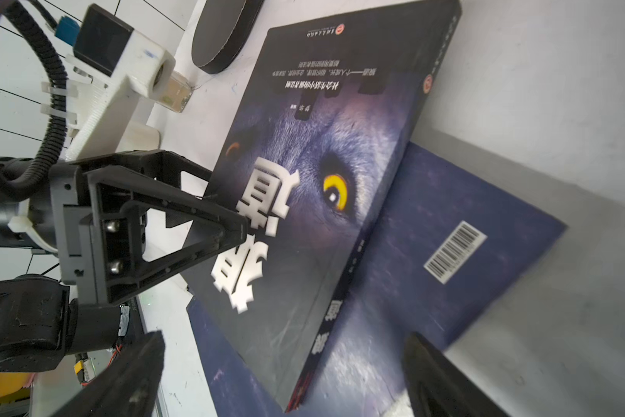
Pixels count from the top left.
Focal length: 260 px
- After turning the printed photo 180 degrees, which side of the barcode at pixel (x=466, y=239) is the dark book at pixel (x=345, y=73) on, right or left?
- right
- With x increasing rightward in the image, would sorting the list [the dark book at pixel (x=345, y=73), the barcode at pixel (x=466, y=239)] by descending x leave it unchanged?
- no
